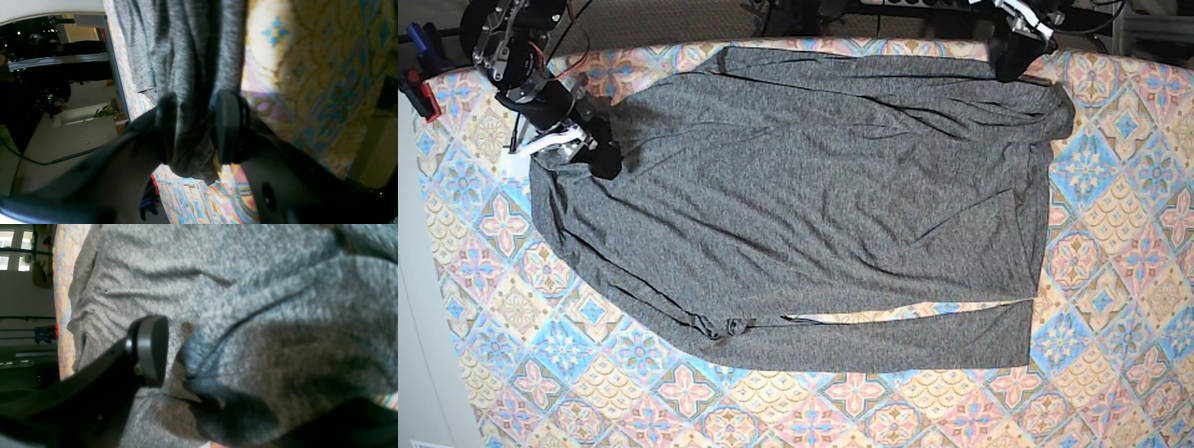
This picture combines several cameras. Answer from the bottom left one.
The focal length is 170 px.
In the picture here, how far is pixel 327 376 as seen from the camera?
0.070 meters

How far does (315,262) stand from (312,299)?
0.021 meters

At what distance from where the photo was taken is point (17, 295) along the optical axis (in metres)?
2.005

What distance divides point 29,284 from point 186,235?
9.435ft

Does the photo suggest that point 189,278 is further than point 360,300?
Yes

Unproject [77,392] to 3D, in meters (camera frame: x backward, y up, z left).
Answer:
(-0.057, -0.019, 0.041)

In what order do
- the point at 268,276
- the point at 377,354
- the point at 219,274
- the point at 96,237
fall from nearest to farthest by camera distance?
the point at 377,354, the point at 268,276, the point at 219,274, the point at 96,237

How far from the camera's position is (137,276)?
20.9 cm

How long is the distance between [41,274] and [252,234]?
263.7 cm

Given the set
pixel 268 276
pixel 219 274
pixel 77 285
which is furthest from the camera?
pixel 77 285

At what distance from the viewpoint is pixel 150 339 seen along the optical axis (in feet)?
0.281

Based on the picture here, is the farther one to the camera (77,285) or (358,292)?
(77,285)

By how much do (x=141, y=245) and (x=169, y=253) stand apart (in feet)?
0.202

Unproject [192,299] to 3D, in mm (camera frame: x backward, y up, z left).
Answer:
(-144, 31, 7)

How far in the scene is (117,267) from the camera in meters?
0.254

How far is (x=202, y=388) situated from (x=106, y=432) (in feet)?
0.193

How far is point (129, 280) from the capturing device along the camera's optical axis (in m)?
0.231

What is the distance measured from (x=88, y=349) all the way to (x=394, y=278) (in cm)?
45.9

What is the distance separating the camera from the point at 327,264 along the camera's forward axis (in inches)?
3.09

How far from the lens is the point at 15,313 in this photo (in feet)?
6.571

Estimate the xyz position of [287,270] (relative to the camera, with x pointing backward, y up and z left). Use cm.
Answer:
(-8.1, 3.2, -4.2)

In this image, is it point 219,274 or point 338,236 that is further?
point 219,274

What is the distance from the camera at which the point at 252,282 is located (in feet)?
0.293
